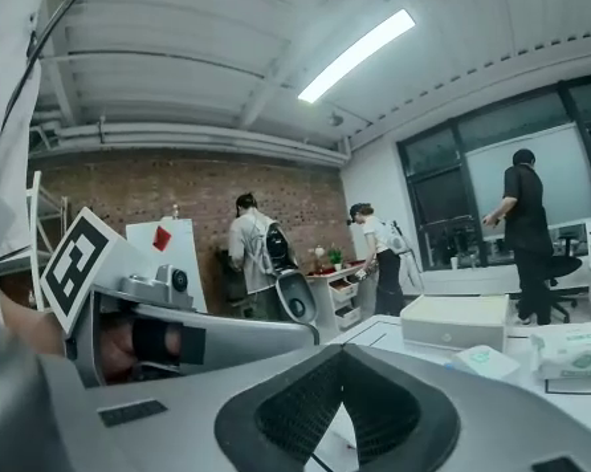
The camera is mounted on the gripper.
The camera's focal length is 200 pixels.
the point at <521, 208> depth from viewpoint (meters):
0.86
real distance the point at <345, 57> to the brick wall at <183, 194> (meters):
2.04
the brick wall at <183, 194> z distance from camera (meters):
2.17
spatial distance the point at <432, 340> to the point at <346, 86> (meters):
2.60
